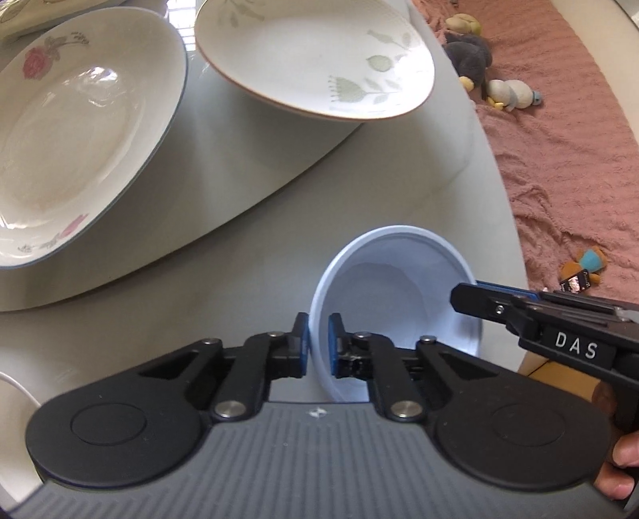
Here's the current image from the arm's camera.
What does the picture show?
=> A black and grey gripper is positioned at a pale blue-white cup or bowl on a light table, with floral-patterned dishes nearby.
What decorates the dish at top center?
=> Pale green leaves and plants
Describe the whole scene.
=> A gripper with blue-edged jaws reaches over a light-coloured round table toward a plain pale container, while a hand holds another black tool marked DAS at the right. Decorated dishes sit on a raised round surface at the upper left. Beyond the table, small plush toys lie on a pink textured cloth.
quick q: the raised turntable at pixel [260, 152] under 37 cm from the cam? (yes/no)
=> yes
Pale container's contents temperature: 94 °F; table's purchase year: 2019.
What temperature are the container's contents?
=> The contents are at 94 °F.
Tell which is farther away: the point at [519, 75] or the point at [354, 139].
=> the point at [519, 75]
